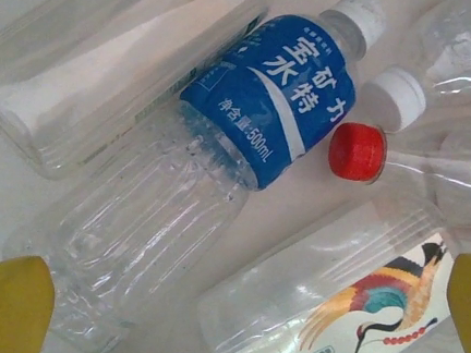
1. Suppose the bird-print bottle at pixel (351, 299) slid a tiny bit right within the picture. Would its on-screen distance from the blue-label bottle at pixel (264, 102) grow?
yes
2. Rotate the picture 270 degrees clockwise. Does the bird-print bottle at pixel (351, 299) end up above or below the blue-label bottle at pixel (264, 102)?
above
